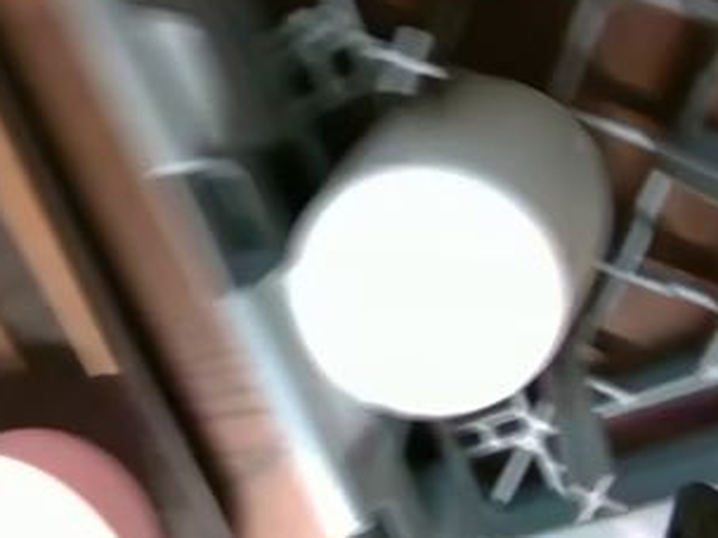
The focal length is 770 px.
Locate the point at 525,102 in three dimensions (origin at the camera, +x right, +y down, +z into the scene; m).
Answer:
(0.044, -0.044, 0.210)

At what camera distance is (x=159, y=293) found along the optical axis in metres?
0.285

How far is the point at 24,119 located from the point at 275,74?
0.347 ft

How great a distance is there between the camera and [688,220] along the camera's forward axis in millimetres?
246

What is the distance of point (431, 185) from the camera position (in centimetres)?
15.4

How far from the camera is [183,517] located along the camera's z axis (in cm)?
30.4

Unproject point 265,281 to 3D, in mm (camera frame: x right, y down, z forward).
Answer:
(-22, 3, 174)

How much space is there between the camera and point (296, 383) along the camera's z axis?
0.175 m

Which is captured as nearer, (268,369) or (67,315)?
(268,369)

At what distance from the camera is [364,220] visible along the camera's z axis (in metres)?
0.158

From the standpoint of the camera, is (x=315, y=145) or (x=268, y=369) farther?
(x=315, y=145)

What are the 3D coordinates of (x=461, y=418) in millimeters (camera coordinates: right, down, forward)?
(34, 51, 264)

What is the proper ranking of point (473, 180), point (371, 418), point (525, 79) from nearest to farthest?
point (473, 180)
point (371, 418)
point (525, 79)

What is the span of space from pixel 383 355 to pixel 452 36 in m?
0.122

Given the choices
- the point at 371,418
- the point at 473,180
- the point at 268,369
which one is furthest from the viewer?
the point at 371,418

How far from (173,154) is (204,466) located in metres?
0.171

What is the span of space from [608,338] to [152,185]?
0.166m

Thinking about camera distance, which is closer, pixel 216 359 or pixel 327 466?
pixel 327 466

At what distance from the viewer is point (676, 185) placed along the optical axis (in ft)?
0.801

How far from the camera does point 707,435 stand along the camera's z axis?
260 mm

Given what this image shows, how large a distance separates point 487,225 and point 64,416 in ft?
0.712

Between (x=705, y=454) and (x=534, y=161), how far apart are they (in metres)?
0.140

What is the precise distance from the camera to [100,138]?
0.896 feet
